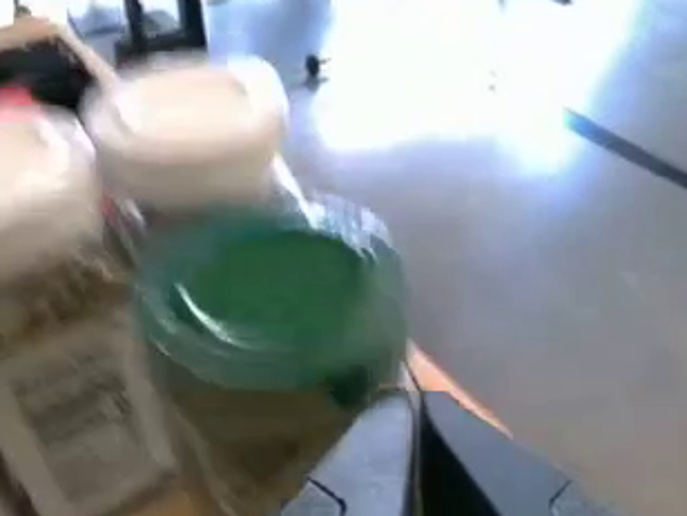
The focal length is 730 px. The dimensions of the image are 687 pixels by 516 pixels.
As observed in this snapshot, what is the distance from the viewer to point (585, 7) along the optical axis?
104.08 inches

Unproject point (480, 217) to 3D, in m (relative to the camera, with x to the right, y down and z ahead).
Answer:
(0.321, -0.092, 1.702)

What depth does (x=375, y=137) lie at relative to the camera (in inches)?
78.06

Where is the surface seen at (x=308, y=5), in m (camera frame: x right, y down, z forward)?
(-0.126, -0.914, 2.684)

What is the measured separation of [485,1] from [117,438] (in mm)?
2760

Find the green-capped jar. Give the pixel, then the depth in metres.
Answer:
(268, 316), 0.109 metres

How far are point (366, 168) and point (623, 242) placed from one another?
2.123ft

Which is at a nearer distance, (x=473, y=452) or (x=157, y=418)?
(x=473, y=452)

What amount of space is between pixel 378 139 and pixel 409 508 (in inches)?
76.08

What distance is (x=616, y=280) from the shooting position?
1.53 m

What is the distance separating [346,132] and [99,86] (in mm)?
1562

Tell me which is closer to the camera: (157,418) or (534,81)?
(157,418)

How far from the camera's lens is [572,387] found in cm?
130.1

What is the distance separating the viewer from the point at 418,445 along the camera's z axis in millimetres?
87

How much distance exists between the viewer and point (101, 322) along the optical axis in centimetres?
15.8

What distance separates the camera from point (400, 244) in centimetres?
162.4

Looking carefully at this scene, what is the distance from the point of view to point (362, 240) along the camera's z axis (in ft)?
0.40

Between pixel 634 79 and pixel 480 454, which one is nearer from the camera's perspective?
pixel 480 454
